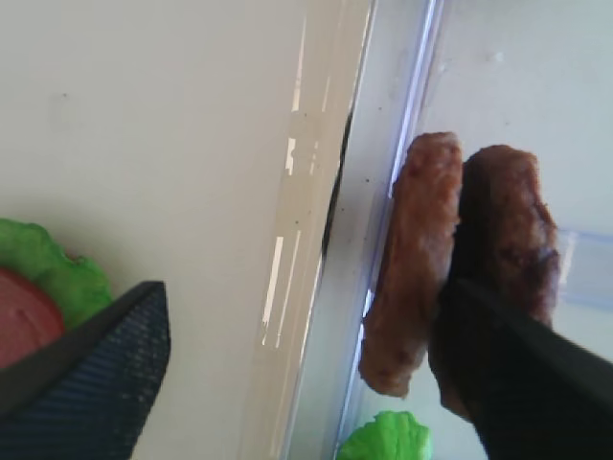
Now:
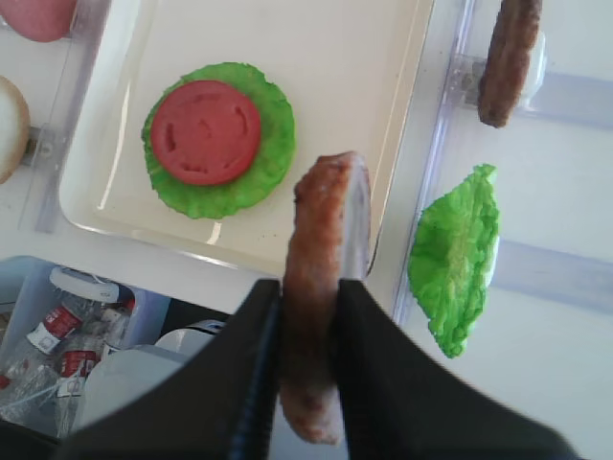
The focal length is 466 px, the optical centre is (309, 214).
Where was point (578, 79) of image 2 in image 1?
[582, 232]
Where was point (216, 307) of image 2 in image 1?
out of view
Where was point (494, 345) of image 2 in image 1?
out of view
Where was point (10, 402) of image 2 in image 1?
out of view
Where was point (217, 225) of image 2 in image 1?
hidden
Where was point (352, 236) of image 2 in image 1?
moved
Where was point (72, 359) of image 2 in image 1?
out of view
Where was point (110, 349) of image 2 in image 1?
hidden
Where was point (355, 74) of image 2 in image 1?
[229, 216]
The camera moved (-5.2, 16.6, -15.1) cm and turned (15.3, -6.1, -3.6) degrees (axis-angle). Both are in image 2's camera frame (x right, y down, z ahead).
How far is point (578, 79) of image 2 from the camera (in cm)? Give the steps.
Match in image 1: (582, 232)
Lens distortion: small
Corrected for the turn = (582, 232) rotated by (-15.3, 6.1, 3.6) degrees = (665, 389)
Parallax in y = 389 - 79 = 310 px
Pixels from centre = 389 - 214 = 175 px
Depth = (focal length * move down - pixels from centre * move ahead) / parallax = (466 * 16.6 - 175 * (-15.1)) / 310 = (7735.6 - (-2642.5)) / 310 = 10378.1 / 310 = 33.5 cm
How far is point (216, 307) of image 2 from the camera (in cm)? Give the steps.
Match in image 1: out of view, so can't triangulate
Estimated depth ~ 36.9 cm
